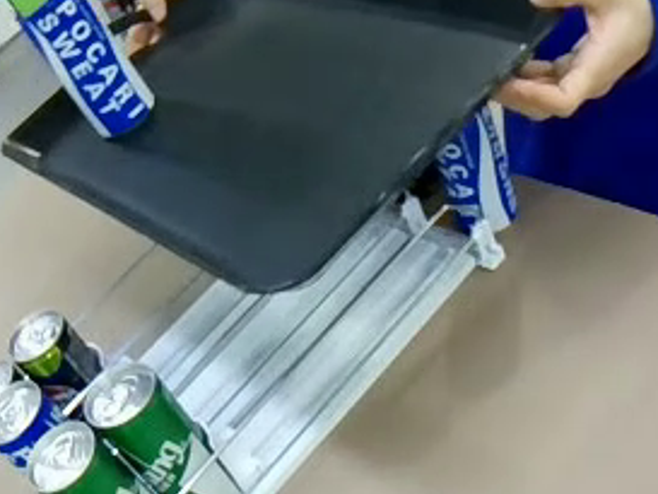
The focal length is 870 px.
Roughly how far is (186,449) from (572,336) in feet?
0.929

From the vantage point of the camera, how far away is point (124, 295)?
85.0 centimetres

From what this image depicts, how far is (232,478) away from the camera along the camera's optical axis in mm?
593

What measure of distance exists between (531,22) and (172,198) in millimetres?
266

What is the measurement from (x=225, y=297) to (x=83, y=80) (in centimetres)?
24.5

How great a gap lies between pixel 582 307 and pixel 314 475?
23.2 cm

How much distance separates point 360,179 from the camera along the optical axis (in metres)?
0.521

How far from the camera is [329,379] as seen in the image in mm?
660

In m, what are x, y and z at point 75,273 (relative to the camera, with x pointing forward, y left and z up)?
(0.914, 0.271, -0.024)

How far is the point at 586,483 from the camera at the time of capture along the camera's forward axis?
20.65 inches

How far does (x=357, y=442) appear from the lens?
613 mm

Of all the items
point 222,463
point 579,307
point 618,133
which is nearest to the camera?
point 222,463

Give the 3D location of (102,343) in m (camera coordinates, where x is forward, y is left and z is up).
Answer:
(0.807, 0.215, -0.087)

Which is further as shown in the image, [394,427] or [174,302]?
[174,302]

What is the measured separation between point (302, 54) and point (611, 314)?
29.7 centimetres

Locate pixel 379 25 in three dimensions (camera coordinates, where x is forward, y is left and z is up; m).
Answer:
(0.635, -0.036, 0.165)

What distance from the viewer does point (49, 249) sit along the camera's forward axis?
3.192 ft

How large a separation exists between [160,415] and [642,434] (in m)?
0.310

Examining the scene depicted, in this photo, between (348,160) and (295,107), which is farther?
(295,107)

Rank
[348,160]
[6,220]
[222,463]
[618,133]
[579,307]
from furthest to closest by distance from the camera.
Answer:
1. [6,220]
2. [618,133]
3. [579,307]
4. [222,463]
5. [348,160]

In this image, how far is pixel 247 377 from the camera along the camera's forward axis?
2.279 feet

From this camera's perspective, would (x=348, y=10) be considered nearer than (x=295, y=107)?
No

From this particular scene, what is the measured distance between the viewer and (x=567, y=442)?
55.0cm
